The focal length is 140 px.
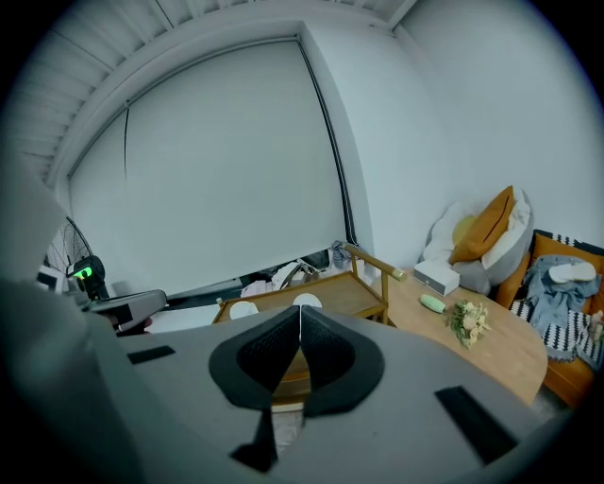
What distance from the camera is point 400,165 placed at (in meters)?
0.71

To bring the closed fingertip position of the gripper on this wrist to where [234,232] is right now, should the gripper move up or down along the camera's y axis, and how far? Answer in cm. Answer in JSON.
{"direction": "up", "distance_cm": 11.0}

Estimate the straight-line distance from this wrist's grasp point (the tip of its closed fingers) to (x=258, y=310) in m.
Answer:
0.51

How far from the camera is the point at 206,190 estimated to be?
774 mm

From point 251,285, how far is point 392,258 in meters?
1.00

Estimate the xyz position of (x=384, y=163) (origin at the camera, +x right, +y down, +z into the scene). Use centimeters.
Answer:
(46.5, -44.7, 69.7)

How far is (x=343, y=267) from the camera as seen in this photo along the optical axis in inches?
36.35

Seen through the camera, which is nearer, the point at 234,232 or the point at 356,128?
the point at 356,128

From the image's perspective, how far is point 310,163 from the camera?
2.873 feet

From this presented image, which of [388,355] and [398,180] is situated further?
[398,180]

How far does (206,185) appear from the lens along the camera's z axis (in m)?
0.77

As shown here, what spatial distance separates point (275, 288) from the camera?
2.935 ft

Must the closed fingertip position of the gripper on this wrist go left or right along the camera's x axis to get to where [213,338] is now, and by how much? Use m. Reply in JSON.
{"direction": "left", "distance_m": 0.037}

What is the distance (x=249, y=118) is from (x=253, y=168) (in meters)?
0.34

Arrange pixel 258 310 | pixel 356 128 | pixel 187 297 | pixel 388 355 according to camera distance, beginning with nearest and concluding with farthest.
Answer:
1. pixel 388 355
2. pixel 258 310
3. pixel 356 128
4. pixel 187 297

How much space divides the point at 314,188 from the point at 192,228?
864 mm

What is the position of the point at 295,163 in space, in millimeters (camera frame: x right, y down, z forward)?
(-51, -504, 857)

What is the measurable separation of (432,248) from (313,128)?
1.17m

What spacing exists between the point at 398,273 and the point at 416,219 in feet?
2.51

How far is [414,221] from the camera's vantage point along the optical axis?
82.4cm

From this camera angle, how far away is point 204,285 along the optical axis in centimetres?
91.9

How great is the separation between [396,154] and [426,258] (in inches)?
27.76

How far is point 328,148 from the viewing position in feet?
2.87

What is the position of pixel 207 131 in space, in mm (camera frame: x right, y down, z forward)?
(-616, -694, 673)

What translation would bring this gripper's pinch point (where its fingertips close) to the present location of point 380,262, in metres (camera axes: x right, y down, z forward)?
(0.249, 0.015, 0.307)

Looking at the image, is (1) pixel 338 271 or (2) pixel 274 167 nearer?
(2) pixel 274 167

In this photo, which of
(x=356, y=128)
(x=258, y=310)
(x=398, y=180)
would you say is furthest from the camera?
(x=398, y=180)
